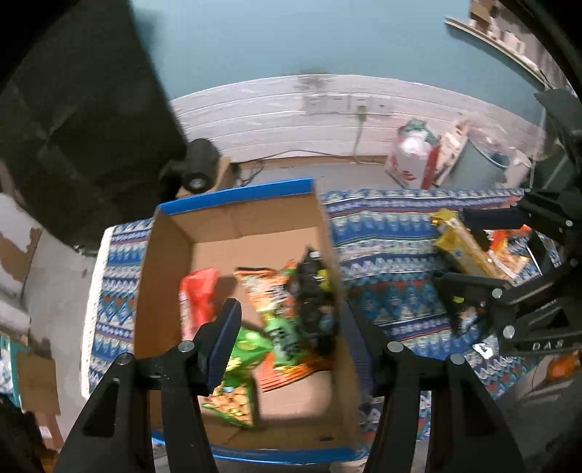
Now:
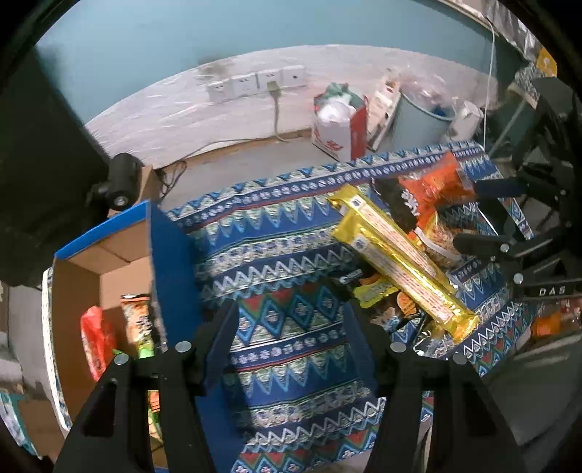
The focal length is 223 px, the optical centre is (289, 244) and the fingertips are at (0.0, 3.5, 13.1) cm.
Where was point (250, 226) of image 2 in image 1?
[375, 225]
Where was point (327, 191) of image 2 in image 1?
[429, 211]
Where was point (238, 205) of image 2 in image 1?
[366, 206]
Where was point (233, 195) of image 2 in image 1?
[361, 197]
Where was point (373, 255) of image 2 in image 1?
[466, 263]
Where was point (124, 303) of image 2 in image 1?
[242, 274]
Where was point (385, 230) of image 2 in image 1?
[471, 246]
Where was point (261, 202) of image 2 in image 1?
[384, 208]
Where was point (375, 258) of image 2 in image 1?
[468, 265]
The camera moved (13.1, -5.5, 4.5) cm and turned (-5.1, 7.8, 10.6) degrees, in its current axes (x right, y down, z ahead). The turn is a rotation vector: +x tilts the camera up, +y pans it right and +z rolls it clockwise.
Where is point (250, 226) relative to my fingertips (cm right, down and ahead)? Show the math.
In image 1: (375, 225)
Lens distortion: too large to triangulate
Estimated depth ≈ 29.2 cm
Right of the camera = (x - centre x) × depth / focal length = (250 - 289) × 29.2 / 223 = -5.1 cm
Down from the camera = (y - centre y) × depth / focal length = (226 - 244) × 29.2 / 223 = -2.4 cm
Offset = (right, down, depth) - fingertips = (-5.1, -2.4, 29.2) - (0.0, 3.5, 13.1) = (-5.1, -5.9, 16.1) cm
Is that point where the fingertips would close? no
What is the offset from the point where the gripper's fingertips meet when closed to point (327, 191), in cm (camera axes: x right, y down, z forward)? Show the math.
In image 1: (429, 211)
Lens distortion: too large to triangulate
Estimated depth ≈ 31.7 cm
Right of the camera ≈ 5.5 cm
Down from the camera ≈ -7.8 cm
Offset = (right, down, depth) - fingertips = (5.5, -7.8, 31.7) - (0.0, 3.5, 13.1) = (5.5, -11.3, 18.6) cm
Is that point where the fingertips would close? no
